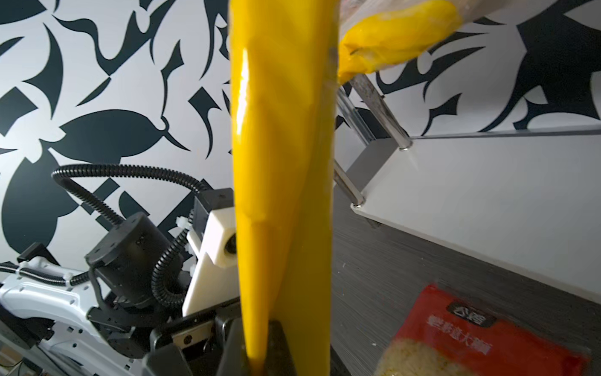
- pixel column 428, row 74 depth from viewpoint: 66.6 cm.
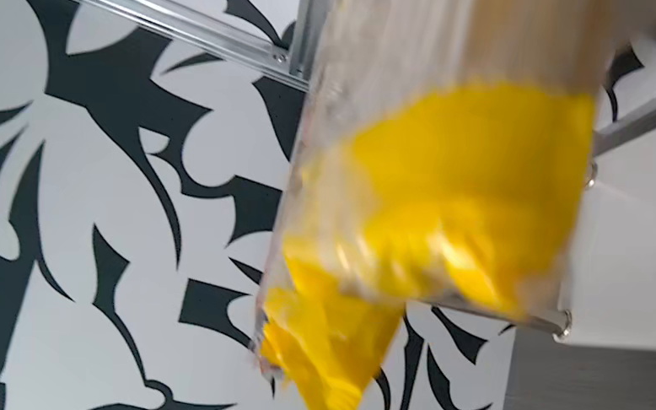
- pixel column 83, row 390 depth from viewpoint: 79.2 cm.
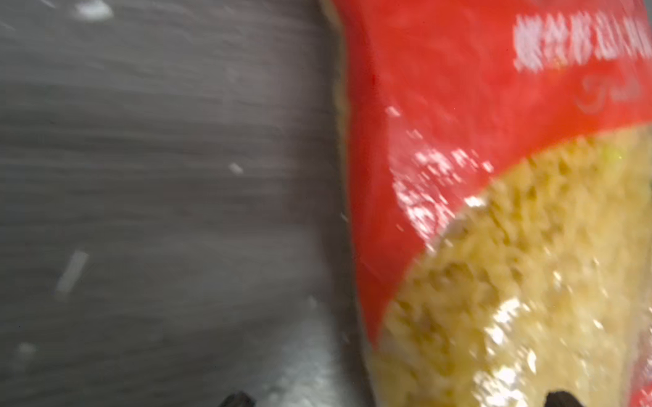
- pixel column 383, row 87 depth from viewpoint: 10.0 cm.
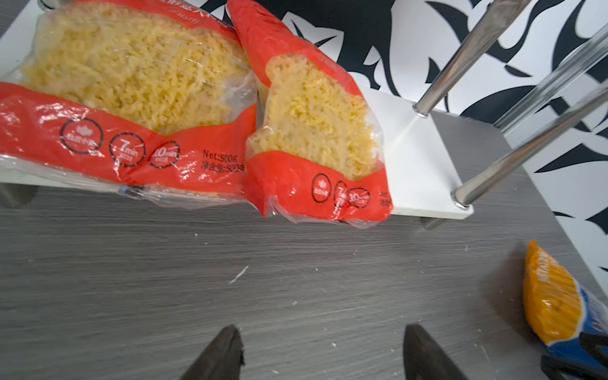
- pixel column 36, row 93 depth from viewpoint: 17.5 cm.
